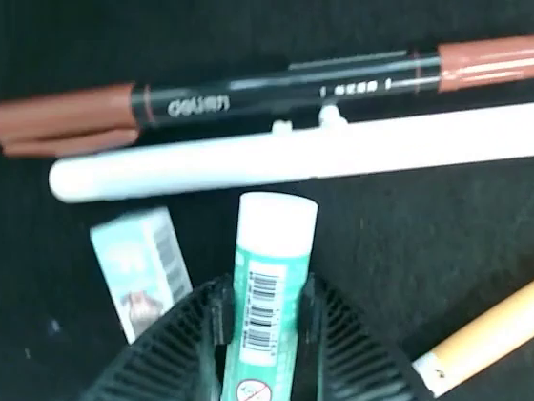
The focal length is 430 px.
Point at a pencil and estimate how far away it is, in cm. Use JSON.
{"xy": [505, 325], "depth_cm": 12.4}
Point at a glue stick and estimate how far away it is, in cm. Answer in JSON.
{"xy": [268, 258], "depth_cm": 12.0}
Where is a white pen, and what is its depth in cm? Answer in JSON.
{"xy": [333, 148], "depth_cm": 11.2}
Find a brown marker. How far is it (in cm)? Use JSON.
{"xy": [258, 94], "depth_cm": 11.3}
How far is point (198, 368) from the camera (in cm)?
9.7
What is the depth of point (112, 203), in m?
0.133
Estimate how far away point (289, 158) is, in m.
0.114
